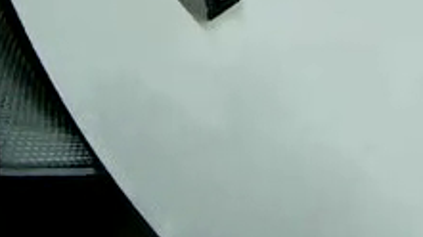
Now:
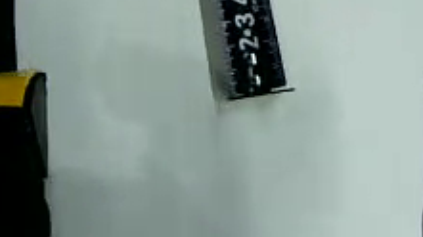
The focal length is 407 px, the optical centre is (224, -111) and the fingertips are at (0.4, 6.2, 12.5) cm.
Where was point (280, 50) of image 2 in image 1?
out of view
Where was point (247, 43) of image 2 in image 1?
out of view
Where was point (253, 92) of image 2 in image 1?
[225, 4]
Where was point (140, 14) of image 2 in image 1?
out of view
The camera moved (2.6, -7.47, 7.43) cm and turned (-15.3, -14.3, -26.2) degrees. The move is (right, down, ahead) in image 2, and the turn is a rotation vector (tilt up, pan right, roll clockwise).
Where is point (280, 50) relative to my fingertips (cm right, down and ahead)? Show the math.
Match in image 1: out of view, so can't triangulate
Depth by eye ≈ 17.2 cm
Right of the camera ≈ 2.5 cm
Down from the camera ≈ 7.3 cm
From the fingertips = (right, down, depth) − fingertips = (2.5, 7.3, 17.2) − (0.4, 6.2, 12.5) = (2.1, 1.1, 4.7) cm
Between the fingers? no
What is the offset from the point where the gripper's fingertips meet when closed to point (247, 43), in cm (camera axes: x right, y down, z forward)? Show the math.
Match in image 1: out of view, so can't triangulate
Depth by eye ≈ 16.0 cm
Right of the camera ≈ 0.9 cm
Down from the camera ≈ 6.4 cm
From the fingertips = (right, down, depth) − fingertips = (0.9, 6.4, 16.0) − (0.4, 6.2, 12.5) = (0.5, 0.2, 3.5) cm
Between the fingers? no
